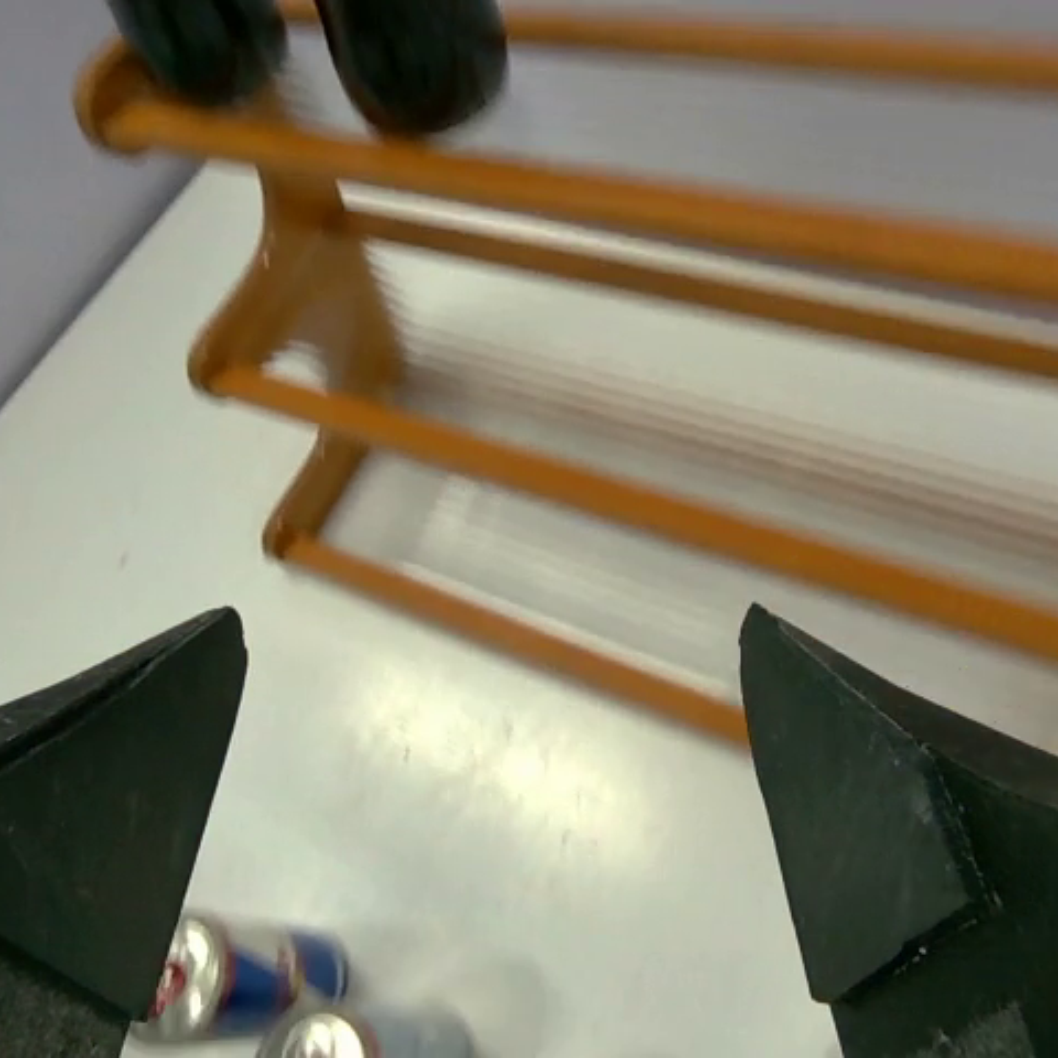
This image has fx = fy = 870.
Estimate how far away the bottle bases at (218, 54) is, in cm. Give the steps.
True size ≈ 5.8 cm
Endpoints: (137, 54), (283, 54)
Apparent size = 283 - 137 = 146 px
Distance from the camera = focal length × true size / apparent size = 870 × 5.8 / 146 = 34.6 cm
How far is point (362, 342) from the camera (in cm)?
58.6
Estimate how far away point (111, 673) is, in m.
0.110
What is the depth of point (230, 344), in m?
0.483
